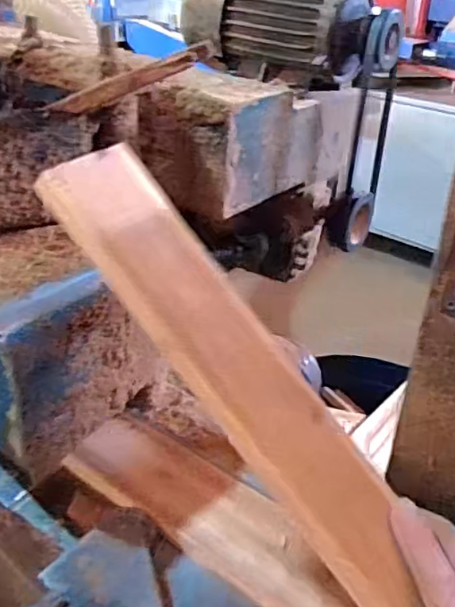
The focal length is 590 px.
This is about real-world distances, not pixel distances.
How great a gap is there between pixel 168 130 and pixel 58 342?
0.929 feet

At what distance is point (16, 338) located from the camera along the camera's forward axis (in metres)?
0.489

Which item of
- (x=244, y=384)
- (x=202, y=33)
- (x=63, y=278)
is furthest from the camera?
(x=202, y=33)

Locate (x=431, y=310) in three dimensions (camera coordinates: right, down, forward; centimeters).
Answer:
(19.1, 0.6, 54.8)

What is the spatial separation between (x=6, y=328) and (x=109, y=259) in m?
0.125

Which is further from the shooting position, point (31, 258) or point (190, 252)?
point (31, 258)

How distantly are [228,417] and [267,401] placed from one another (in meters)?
0.035

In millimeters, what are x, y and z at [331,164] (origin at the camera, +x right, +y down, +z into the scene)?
(161, -216, 893)

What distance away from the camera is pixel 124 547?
53.6 cm

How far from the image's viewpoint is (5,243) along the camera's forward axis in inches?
21.83

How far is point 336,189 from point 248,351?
57.1cm

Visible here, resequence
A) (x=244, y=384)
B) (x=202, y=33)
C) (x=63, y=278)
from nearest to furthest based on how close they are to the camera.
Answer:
(x=244, y=384) → (x=63, y=278) → (x=202, y=33)

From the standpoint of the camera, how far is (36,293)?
0.512 meters

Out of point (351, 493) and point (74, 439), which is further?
point (74, 439)

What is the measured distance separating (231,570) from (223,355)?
209mm

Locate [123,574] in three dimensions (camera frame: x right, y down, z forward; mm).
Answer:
(-84, 219, 522)

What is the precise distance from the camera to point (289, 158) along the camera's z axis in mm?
787

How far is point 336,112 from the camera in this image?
0.864 metres

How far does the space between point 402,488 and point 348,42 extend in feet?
1.828

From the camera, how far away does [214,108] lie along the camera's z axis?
647 mm

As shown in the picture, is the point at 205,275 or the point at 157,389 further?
the point at 157,389

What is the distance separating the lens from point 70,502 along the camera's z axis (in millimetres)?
592

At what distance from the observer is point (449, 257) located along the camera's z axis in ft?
1.700
